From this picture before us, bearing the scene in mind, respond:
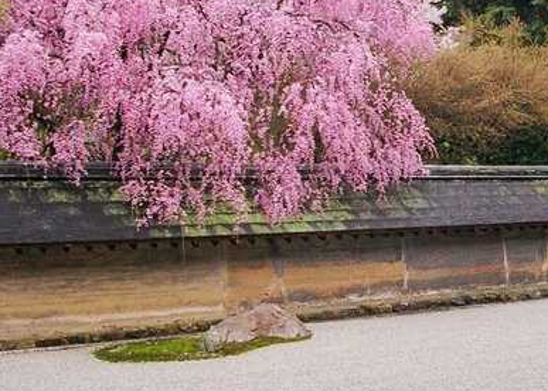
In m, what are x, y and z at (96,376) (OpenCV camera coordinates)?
(-1.73, 1.76, 8.54)

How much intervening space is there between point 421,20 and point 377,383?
9.23 m

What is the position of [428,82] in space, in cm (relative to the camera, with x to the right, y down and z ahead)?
(326, -238, 1747)

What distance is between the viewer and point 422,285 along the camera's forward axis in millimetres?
12651

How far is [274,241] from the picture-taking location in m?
11.5

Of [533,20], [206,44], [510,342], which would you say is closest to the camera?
[510,342]

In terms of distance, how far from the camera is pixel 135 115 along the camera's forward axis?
1105 centimetres

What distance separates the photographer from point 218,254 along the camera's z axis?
11.2 meters

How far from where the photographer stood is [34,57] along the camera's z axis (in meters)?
10.9

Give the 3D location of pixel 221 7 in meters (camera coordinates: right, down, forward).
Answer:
(-0.74, -2.64, 11.69)

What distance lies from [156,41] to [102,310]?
12.6ft

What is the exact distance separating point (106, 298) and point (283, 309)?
226 centimetres

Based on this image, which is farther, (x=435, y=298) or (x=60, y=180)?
(x=435, y=298)

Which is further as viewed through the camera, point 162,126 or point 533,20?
point 533,20

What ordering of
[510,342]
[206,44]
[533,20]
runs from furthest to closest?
1. [533,20]
2. [206,44]
3. [510,342]

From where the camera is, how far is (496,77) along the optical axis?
59.1 feet

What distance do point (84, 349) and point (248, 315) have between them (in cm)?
192

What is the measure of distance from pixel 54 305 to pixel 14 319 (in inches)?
18.8

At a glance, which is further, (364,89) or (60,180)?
(364,89)

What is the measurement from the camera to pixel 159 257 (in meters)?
10.8

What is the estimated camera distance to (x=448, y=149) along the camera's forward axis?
18.9 metres

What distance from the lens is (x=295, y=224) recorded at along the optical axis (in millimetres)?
11391

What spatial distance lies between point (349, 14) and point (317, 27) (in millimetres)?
1208
